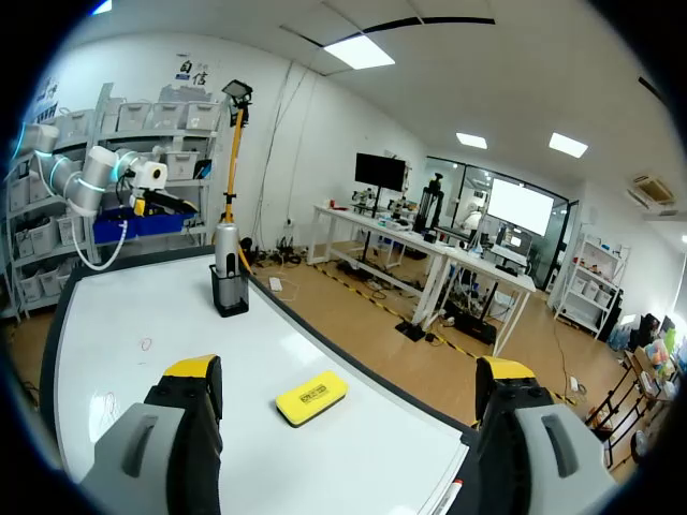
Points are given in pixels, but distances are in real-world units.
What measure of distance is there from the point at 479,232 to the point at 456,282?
707mm

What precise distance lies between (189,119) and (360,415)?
6.491 ft

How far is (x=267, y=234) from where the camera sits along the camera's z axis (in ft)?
9.24

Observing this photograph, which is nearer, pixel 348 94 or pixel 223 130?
pixel 223 130

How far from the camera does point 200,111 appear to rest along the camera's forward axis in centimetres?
115.7

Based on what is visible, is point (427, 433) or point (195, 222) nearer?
point (427, 433)

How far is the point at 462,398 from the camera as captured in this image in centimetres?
117.9

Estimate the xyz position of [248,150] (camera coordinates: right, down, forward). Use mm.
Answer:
(-1157, -1287, 2191)

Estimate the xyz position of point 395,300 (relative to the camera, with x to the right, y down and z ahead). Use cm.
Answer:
(49.5, 40.9, 236.0)

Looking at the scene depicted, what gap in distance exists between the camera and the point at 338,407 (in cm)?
29.6

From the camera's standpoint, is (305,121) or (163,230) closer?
(163,230)

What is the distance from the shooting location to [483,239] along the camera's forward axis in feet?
8.16

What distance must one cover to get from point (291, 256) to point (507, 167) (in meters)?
5.44

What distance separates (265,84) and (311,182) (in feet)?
5.17

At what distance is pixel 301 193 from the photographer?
299.5 centimetres

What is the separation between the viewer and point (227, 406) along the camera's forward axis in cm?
24.4

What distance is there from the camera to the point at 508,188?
1.57m

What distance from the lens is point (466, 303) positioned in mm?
2473

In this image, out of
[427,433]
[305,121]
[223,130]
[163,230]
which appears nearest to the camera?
[427,433]

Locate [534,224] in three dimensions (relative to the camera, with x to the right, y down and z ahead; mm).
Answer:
(1601, -328, 1457)

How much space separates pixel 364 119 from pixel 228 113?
8.001 ft

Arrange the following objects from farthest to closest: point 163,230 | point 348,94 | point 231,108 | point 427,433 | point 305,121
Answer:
point 348,94
point 305,121
point 231,108
point 163,230
point 427,433

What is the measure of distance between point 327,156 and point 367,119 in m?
1.17
